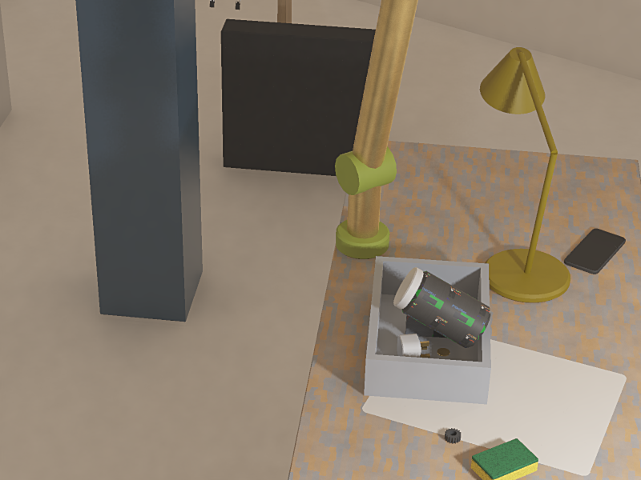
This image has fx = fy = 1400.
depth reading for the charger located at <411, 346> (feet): 7.6
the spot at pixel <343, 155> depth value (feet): 8.3
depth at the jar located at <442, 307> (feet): 7.4
